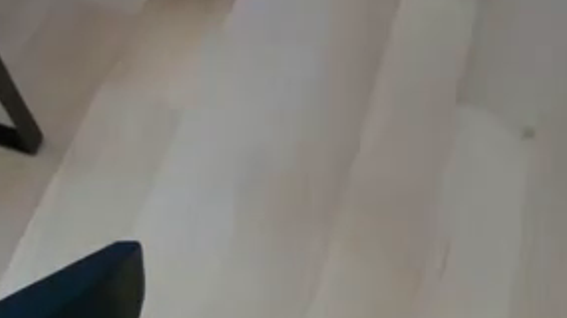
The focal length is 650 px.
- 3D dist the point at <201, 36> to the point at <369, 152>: 11 centimetres
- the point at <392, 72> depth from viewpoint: 37 centimetres
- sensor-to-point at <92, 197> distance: 32 centimetres
